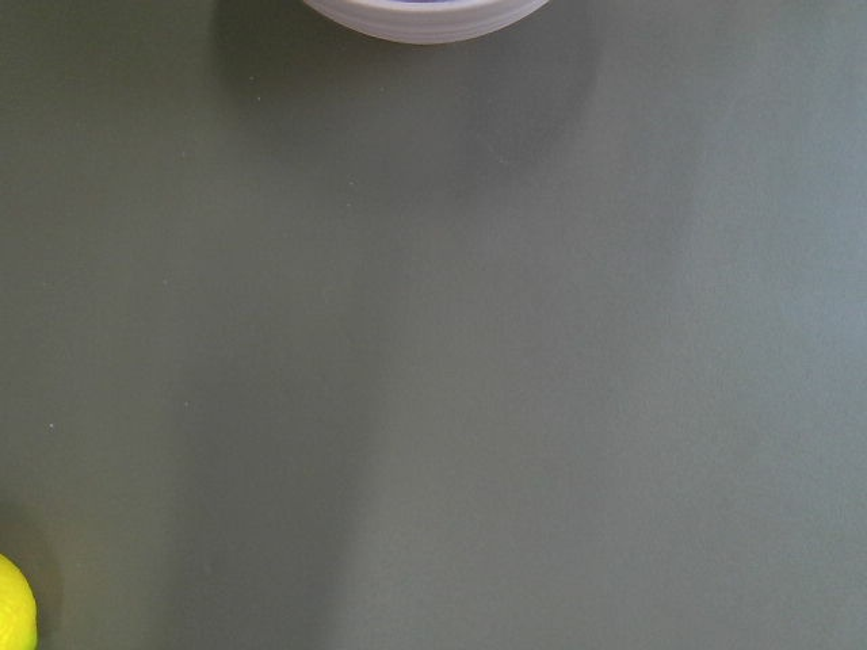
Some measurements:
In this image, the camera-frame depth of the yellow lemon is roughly 29.6 cm.
